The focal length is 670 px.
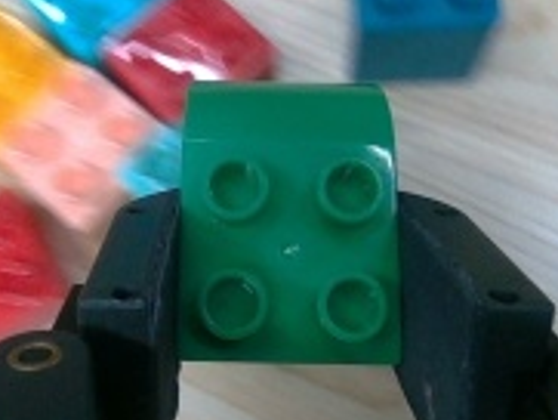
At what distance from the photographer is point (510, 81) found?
177mm

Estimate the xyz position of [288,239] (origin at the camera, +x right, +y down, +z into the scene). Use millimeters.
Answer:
(1, 4, 101)

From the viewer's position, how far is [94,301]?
74 millimetres

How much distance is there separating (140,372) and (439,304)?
0.124 ft

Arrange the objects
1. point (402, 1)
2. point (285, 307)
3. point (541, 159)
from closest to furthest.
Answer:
point (285, 307) → point (402, 1) → point (541, 159)

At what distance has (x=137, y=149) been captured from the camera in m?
0.15

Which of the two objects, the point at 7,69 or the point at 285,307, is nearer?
the point at 285,307

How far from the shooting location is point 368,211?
0.321 ft

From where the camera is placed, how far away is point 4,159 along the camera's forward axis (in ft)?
0.51

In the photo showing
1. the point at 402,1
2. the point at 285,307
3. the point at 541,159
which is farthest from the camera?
the point at 541,159

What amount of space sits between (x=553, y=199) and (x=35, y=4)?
5.45 inches

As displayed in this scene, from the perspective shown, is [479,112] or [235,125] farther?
[479,112]

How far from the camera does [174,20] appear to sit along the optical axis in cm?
16.6

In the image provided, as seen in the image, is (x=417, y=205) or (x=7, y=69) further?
(x=7, y=69)

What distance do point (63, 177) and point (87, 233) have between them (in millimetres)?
14

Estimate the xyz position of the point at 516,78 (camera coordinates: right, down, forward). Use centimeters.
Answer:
(6.0, -3.3, 17.7)

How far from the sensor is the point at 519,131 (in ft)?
0.57

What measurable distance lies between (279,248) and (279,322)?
0.036 ft

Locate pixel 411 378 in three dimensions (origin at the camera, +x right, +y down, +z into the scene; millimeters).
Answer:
(18, 24, 95)

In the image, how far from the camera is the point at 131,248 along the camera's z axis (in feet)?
0.28

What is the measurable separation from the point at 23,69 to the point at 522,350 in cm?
13.5

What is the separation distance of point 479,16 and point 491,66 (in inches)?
1.15

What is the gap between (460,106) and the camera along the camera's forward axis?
176mm
